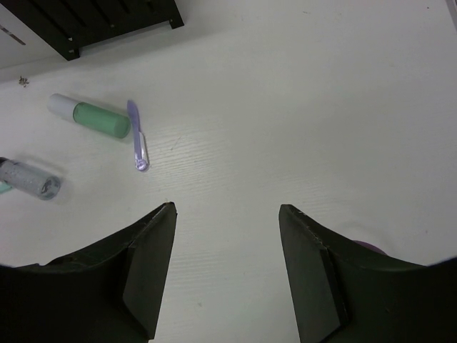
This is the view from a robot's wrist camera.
(1) Left or right: where is the vial at pixel (26, 178) relative to the jaws?
Solution: left
(2) Advance the TCP 4.4 inches along its approach direction: would it remain short of the vial at pixel (26, 178)? (yes/no)
Solution: yes
